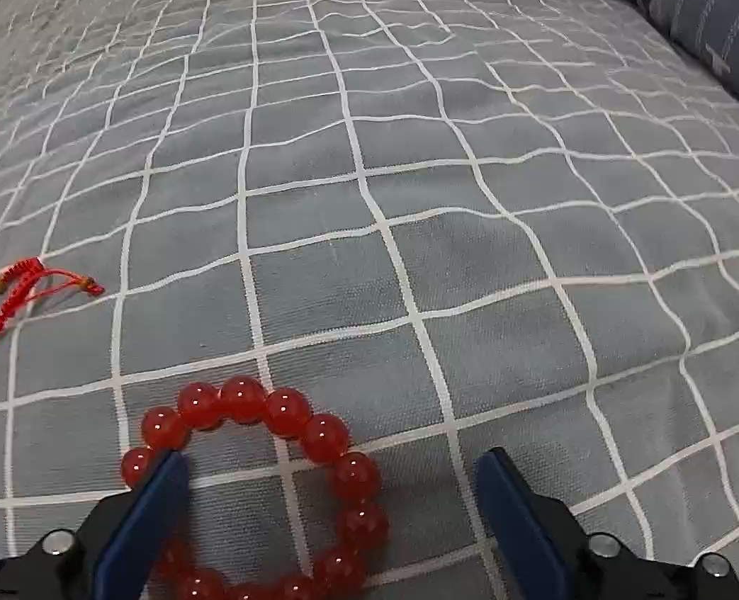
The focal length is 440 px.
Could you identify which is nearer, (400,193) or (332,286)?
(332,286)

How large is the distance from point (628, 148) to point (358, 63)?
16.3 cm

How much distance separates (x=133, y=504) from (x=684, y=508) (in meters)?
0.156

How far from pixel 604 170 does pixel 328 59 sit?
6.96 inches

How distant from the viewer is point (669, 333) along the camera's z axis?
131mm

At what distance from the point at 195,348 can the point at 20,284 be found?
84 mm

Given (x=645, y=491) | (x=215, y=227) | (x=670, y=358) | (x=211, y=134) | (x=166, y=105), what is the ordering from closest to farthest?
(x=645, y=491)
(x=670, y=358)
(x=215, y=227)
(x=211, y=134)
(x=166, y=105)

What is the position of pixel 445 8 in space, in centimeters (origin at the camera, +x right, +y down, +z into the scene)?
(7.0, -25.5, 31.4)

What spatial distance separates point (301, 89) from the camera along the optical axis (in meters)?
0.222

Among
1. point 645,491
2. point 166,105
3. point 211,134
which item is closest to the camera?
point 645,491

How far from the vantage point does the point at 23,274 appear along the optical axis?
0.478 ft

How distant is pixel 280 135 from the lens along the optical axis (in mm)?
192

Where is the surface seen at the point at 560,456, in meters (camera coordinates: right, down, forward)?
(0.056, 0.044, 0.112)

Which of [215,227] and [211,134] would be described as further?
[211,134]

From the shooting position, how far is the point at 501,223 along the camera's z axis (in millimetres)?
154

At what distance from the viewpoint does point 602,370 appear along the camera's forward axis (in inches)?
4.89

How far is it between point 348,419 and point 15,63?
22.81 inches

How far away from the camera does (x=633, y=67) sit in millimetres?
267

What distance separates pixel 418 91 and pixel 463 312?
14.2cm

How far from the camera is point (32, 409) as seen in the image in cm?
11.4

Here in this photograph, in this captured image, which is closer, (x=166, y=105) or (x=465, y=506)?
(x=465, y=506)

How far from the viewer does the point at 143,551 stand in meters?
0.068

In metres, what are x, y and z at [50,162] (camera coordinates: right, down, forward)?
(-0.188, -0.089, 0.201)
